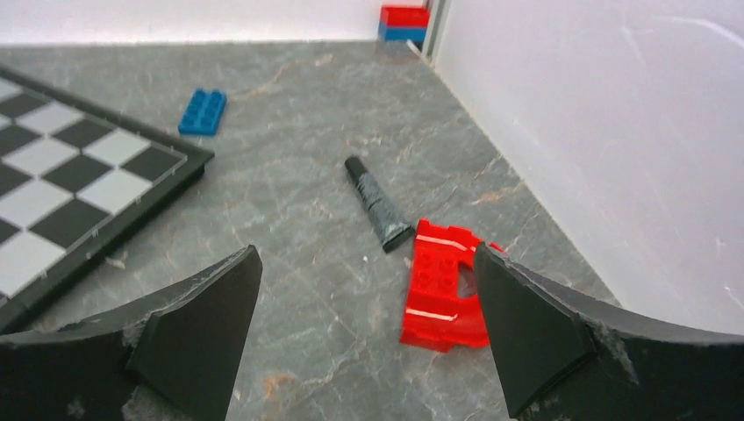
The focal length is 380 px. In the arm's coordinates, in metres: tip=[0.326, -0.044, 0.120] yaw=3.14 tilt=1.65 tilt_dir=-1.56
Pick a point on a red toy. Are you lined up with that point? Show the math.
Red toy: pixel (442, 316)
Where the gripper would land, going straight down: (343, 366)
Error right in the image: about 0.062 m
Error up in the image: about 0.031 m
Image right, in the arm's axes = (cos(yaw), sin(yaw)) = (cos(3.14), sin(3.14)) = (-1.000, 0.002)
Image up, in the arm's axes = (-sin(yaw), cos(yaw)) = (-0.002, -1.000)
Move = error right * image right + error up * image up = 0.062 * (-1.000, 0.002) + 0.031 * (-0.002, -1.000) = (-0.062, -0.031) m
New position = tip + move = (0.326, -0.044) + (-0.062, -0.031) = (0.264, -0.075) m
Distance to move = sqrt((-0.062)^2 + (-0.031)^2) = 0.069 m
Lined up (within 0.02 m)? 0.069 >= 0.02, so no
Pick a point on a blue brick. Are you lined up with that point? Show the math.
Blue brick: pixel (203, 114)
Where the gripper would land, going straight down: (343, 366)
Error right in the image: about -0.147 m
Error up in the image: about 0.227 m
Image right, in the arm's axes = (cos(yaw), sin(yaw)) = (cos(3.14), sin(3.14)) = (-1.000, 0.002)
Image up, in the arm's axes = (-sin(yaw), cos(yaw)) = (-0.002, -1.000)
Move = error right * image right + error up * image up = -0.147 * (-1.000, 0.002) + 0.227 * (-0.002, -1.000) = (0.147, -0.227) m
New position = tip + move = (0.326, -0.044) + (0.147, -0.227) = (0.473, -0.271) m
Distance to move = sqrt(0.147^2 + (-0.227)^2) = 0.270 m
Lined up (within 0.02 m)? 0.270 >= 0.02, so no
